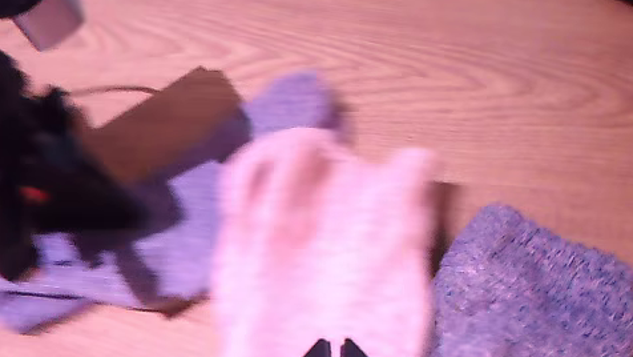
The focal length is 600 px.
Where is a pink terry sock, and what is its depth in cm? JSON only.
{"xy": [317, 255], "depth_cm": 31.6}
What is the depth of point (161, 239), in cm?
34.8
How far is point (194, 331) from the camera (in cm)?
32.9
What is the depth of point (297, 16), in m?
0.428
